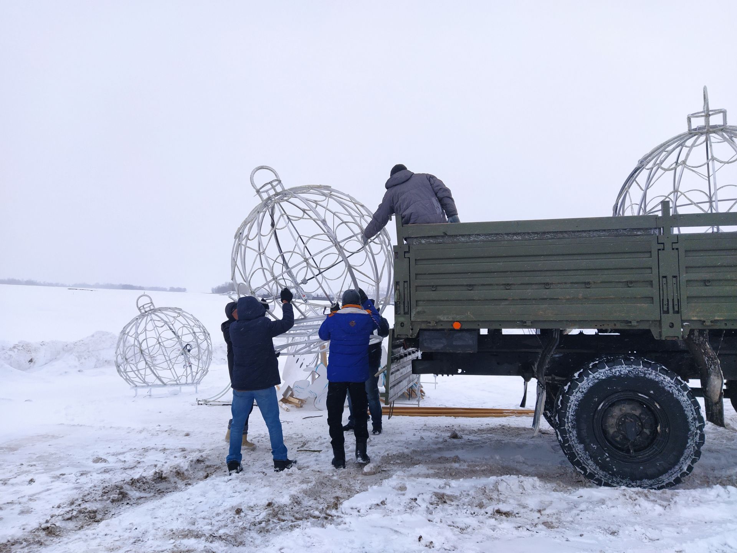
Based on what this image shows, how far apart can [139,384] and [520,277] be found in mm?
9115

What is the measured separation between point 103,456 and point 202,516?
247 cm

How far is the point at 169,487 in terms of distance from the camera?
4.30m

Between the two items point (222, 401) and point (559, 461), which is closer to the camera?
point (559, 461)

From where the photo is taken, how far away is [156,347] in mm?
21312

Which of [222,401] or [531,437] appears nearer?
[531,437]

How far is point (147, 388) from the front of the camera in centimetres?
1098

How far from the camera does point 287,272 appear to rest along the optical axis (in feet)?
21.7

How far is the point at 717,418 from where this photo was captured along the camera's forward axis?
13.3 ft

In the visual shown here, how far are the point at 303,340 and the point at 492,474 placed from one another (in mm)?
3892

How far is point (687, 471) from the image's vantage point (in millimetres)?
3748

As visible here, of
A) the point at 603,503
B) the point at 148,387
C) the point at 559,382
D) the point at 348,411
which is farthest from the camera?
the point at 148,387

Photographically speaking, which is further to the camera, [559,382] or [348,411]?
[348,411]

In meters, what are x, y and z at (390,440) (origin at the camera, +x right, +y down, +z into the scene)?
(0.26, 1.90, 5.73)

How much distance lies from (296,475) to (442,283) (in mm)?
2171

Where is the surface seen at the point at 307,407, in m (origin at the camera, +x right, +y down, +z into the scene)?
(-1.03, 2.21, 8.30)

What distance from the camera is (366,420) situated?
476 centimetres

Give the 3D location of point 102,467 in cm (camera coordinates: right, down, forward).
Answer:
(-266, 191, 493)

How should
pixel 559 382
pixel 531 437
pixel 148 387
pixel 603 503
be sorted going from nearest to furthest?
1. pixel 603 503
2. pixel 559 382
3. pixel 531 437
4. pixel 148 387

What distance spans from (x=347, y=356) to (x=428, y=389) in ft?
19.0

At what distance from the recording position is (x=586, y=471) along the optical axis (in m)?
3.90

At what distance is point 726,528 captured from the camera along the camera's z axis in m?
3.03

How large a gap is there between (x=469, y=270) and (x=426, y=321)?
0.55m
